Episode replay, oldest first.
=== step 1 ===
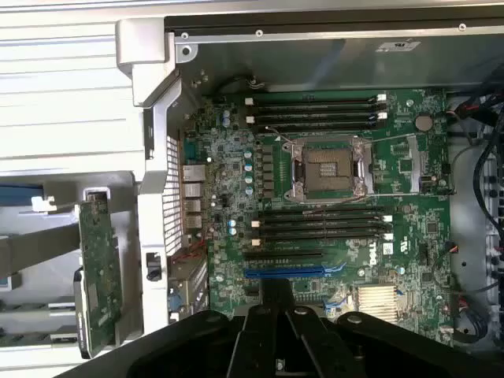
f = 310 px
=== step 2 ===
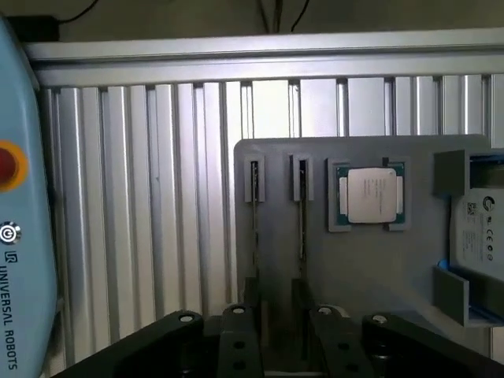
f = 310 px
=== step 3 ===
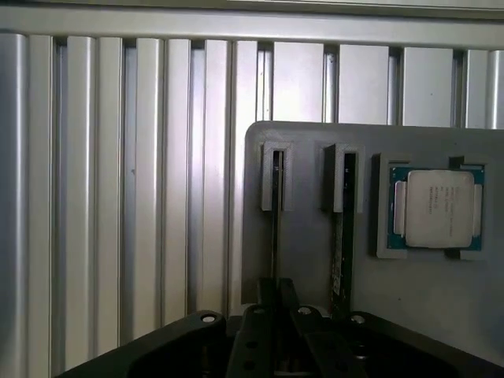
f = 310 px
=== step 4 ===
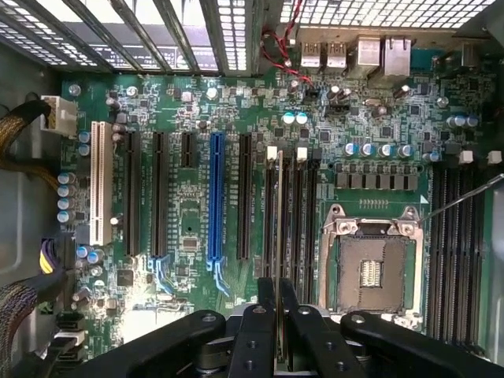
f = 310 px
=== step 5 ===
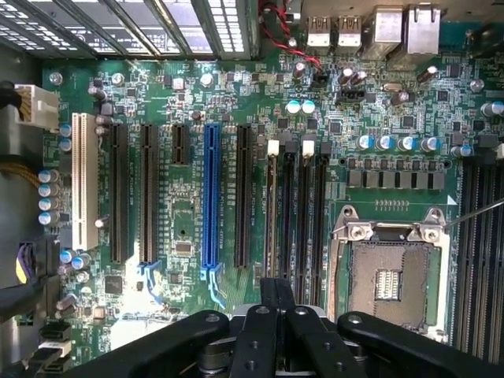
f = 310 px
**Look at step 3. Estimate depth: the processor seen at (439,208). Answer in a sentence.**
The depth of the processor seen at (439,208) is 16.6 centimetres.

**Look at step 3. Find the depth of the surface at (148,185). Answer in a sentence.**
From where the picture was taken, the surface at (148,185) is about 18.4 centimetres away.

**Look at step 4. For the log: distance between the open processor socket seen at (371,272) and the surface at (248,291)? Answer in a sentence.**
The direct distance between the open processor socket seen at (371,272) and the surface at (248,291) works out to 9.2 centimetres.

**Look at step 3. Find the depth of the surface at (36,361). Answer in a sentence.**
From the lens, the surface at (36,361) is about 18.1 centimetres away.

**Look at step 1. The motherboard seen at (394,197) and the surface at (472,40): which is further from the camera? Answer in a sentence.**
Comparing how far the motherboard seen at (394,197) and the surface at (472,40) are from the camera, the farther is the motherboard seen at (394,197).

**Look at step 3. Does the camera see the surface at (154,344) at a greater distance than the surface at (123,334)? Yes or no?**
no

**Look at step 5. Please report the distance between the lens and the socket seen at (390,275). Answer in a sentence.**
In camera coordinates, the socket seen at (390,275) has a depth of 20.0 centimetres.

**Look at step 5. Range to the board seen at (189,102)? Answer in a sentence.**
Along the camera's viewing axis, the board seen at (189,102) is 20.1 centimetres out.

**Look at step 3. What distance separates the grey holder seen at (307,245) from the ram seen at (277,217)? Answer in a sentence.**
The 3D distance between the grey holder seen at (307,245) and the ram seen at (277,217) comes to 3.0 centimetres.

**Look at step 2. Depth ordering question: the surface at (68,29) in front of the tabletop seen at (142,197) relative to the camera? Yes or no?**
no

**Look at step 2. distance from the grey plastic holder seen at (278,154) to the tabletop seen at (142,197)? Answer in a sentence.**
The grey plastic holder seen at (278,154) and the tabletop seen at (142,197) sit about 12.0 centimetres from each other.

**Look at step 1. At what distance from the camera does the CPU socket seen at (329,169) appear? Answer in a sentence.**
In camera coordinates, the CPU socket seen at (329,169) has a depth of 35.6 centimetres.

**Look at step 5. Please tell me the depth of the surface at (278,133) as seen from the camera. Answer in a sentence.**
From the lens, the surface at (278,133) is about 20.0 centimetres away.

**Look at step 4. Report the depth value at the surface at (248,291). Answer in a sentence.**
The range from the camera to the surface at (248,291) is 23.0 centimetres.

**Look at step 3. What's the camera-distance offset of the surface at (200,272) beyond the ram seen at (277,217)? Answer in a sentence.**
Relative to the camera, the surface at (200,272) is deeper than the ram seen at (277,217) by 2.4 centimetres.

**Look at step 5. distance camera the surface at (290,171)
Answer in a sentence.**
Looking through the camera, the surface at (290,171) is about 19.7 centimetres away.

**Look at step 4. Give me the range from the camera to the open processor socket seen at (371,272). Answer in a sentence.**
The depth at the open processor socket seen at (371,272) is 23.0 centimetres.

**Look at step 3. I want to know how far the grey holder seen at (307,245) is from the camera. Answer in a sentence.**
The estimated depth of the grey holder seen at (307,245) from the camera is 17.8 centimetres.

